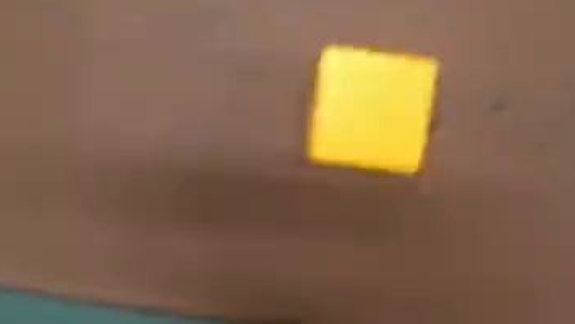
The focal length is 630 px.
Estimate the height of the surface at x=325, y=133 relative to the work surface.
1.9 inches.
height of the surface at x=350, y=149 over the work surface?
1.9 inches.
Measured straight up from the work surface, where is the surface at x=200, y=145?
0.0 inches.
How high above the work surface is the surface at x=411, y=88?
1.9 inches.
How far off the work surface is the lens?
12.6 inches.
